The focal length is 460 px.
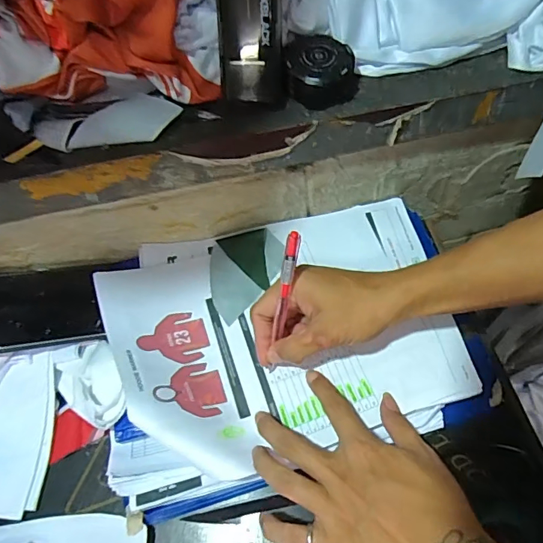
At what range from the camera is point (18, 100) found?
0.352m

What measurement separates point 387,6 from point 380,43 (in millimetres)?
27

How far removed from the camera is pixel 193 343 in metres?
0.428

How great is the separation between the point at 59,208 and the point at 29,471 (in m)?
0.229

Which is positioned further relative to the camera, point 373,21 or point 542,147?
point 542,147

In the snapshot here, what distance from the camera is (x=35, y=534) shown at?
393mm

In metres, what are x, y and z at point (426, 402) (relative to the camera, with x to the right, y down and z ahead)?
(0.137, 0.115, 0.390)

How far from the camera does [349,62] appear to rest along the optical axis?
36.2 centimetres

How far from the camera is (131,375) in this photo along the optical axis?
0.381 meters

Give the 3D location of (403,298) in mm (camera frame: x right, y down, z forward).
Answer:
(105, 21, 353)

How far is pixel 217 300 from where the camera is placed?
452 mm

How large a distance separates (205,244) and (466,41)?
1.002 ft

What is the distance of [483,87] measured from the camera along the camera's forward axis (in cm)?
38.0

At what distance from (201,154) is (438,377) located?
28.0cm

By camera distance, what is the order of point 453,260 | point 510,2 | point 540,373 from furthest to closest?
point 540,373 > point 510,2 > point 453,260

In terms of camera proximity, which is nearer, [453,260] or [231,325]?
[453,260]

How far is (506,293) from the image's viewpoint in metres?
0.329

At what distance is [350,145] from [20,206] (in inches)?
10.78

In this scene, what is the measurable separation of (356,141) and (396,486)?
0.908 ft

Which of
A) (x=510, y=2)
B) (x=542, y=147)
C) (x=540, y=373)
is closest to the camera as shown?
(x=510, y=2)

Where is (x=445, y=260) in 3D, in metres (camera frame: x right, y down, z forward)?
(0.136, -0.009, 0.347)

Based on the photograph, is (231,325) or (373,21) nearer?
(373,21)

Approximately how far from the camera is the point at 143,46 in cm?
34.1
